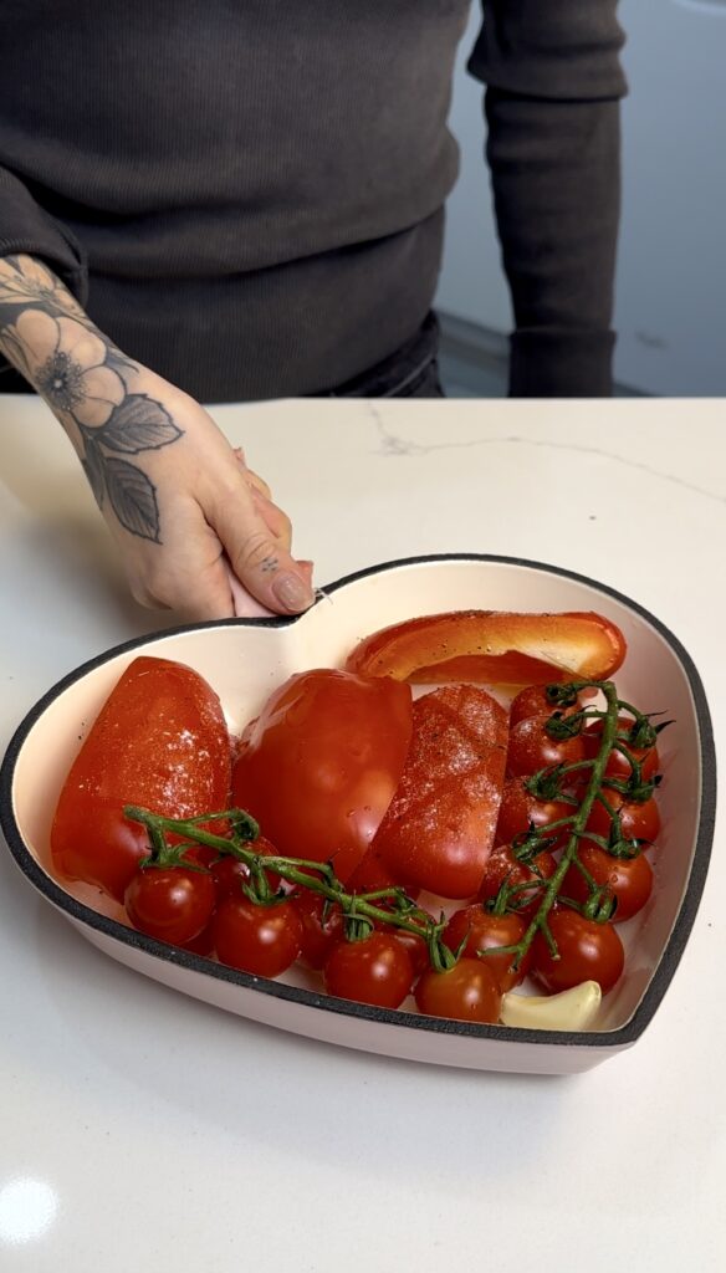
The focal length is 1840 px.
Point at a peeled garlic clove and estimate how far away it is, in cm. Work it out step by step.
Location: (553, 1008)
Endpoints: (500, 1015), (599, 1003)
Span in pixels = √((599 − 500)² + (1015 − 1003)²) = 100 px
True span ≈ 3.3 cm
Depth = focal length × true span / span in pixels = 1840 × 3.3 / 100 = 60.7 cm
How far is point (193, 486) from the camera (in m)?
0.76
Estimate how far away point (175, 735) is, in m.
0.68
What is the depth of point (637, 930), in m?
0.66
